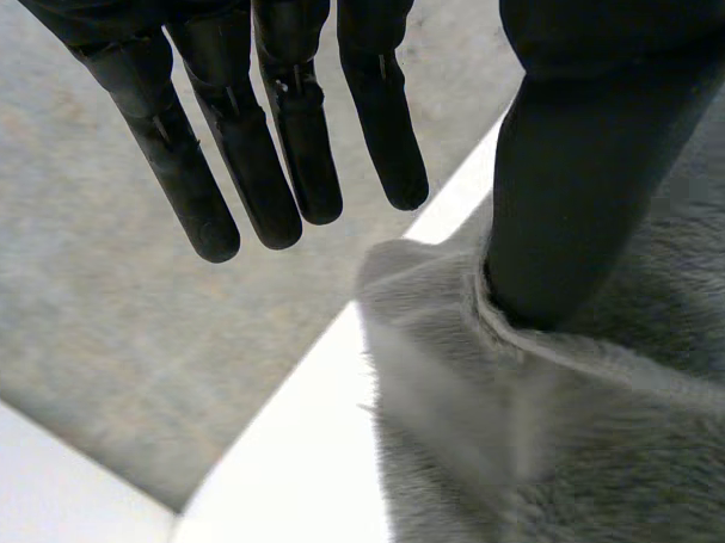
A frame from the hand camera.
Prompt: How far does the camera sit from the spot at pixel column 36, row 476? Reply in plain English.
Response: Looking through the camera, the spot at pixel column 36, row 476 is about 48.7 centimetres away.

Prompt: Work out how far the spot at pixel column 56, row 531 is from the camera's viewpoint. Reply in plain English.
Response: In this image, the depth of the spot at pixel column 56, row 531 is roughly 44.5 centimetres.

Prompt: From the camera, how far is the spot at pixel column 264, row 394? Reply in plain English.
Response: The range from the camera to the spot at pixel column 264, row 394 is 61.9 centimetres.

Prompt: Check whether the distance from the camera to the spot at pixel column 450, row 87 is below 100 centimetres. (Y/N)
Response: Y

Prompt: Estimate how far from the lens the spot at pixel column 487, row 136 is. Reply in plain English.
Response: The camera sees the spot at pixel column 487, row 136 at a depth of 65.4 centimetres.

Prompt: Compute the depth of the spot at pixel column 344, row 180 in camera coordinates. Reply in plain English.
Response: The distance between the lens and the spot at pixel column 344, row 180 is 62.8 centimetres.

